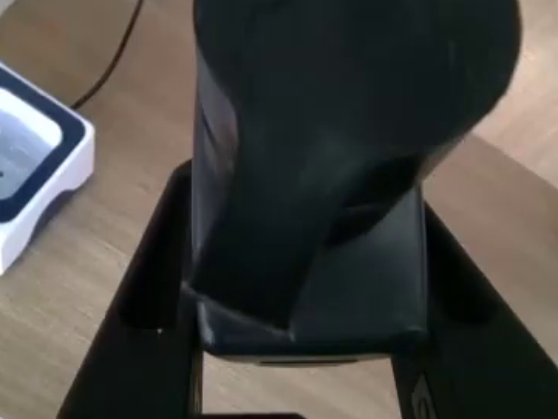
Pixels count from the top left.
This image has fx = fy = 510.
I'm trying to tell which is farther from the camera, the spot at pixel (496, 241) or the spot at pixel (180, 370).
the spot at pixel (496, 241)
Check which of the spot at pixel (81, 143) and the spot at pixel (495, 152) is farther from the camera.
the spot at pixel (495, 152)
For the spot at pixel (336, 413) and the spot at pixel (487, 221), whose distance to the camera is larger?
the spot at pixel (487, 221)
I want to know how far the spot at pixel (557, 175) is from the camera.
60.6 cm
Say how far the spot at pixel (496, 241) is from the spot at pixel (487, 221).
2.3 cm
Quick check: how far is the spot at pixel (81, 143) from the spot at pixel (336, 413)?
28.2 cm
